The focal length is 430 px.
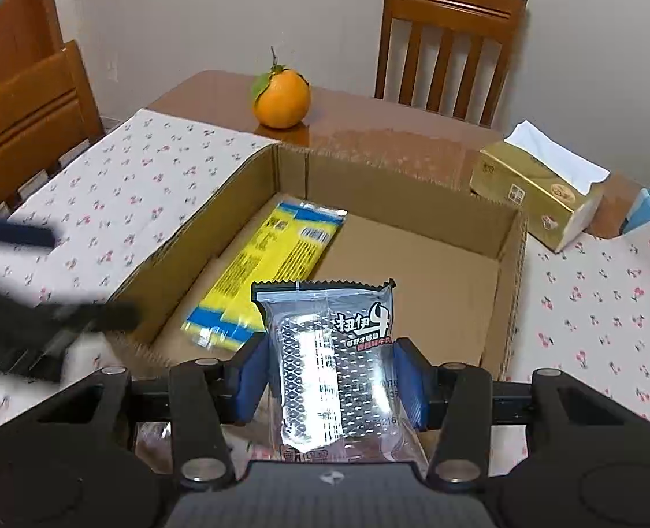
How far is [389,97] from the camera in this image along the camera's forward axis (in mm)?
1209

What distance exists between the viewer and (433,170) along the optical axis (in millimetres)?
509

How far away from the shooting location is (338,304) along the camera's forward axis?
13.7cm

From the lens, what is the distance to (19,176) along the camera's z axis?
1.635 feet

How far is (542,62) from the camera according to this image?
0.99 m

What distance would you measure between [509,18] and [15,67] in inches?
78.27

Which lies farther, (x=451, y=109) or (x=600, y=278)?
(x=451, y=109)

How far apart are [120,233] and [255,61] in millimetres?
1164

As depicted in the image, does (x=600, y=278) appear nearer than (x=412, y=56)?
Yes

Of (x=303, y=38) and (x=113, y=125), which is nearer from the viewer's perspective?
(x=303, y=38)

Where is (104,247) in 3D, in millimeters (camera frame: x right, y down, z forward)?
(-226, -15, 400)

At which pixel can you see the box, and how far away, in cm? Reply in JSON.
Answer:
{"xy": [512, 276], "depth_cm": 31.5}

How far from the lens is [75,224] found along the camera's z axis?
0.42 metres

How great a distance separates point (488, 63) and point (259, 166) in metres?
0.93

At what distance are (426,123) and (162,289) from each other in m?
0.45

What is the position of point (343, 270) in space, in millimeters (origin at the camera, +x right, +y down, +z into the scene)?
(16, 6, 377)

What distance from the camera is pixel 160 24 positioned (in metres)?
1.39

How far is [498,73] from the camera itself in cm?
100.4
